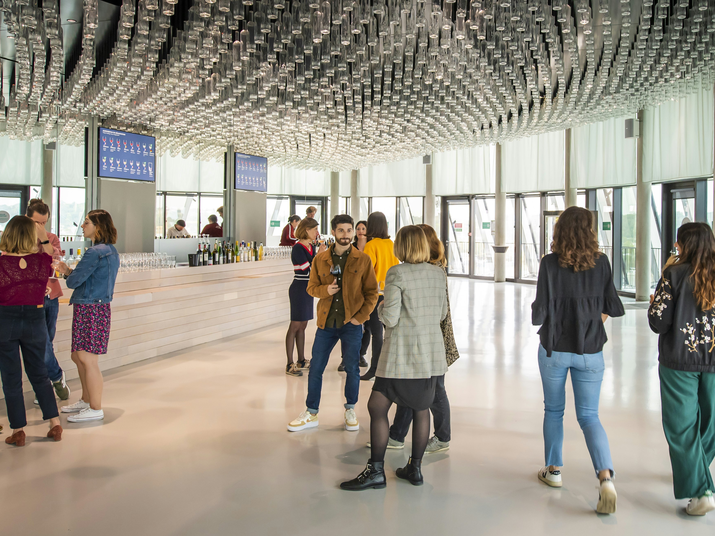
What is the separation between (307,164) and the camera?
60.1ft

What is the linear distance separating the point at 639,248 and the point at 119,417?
37.6ft

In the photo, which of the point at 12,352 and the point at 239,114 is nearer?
the point at 12,352

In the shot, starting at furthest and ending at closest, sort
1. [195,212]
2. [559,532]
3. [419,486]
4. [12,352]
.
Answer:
[195,212] > [12,352] > [419,486] > [559,532]

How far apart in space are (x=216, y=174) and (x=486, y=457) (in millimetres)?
16516

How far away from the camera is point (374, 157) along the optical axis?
16700 millimetres

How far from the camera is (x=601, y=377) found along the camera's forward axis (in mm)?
3094

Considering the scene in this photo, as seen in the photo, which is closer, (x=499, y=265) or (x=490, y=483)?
(x=490, y=483)

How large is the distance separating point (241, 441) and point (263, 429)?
0.29m

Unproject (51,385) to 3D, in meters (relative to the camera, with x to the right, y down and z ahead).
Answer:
(-2.16, 0.84, 4.73)

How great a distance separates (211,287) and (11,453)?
4.60 meters

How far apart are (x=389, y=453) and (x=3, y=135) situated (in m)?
10.9

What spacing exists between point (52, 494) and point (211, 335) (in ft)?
17.6

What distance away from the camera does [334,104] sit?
34.0 ft

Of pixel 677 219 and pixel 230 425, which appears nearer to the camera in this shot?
pixel 230 425

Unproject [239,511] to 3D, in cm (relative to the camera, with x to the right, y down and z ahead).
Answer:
(-60, 127, 332)

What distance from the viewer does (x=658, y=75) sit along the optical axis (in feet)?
28.0

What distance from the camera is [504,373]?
21.3 ft

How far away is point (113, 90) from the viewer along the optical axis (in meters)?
9.26

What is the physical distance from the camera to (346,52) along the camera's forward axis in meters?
7.49

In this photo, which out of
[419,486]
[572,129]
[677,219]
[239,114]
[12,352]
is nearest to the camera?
[419,486]

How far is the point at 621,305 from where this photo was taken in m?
3.18

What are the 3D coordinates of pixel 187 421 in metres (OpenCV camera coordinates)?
(-1.31, 1.21, 5.07)
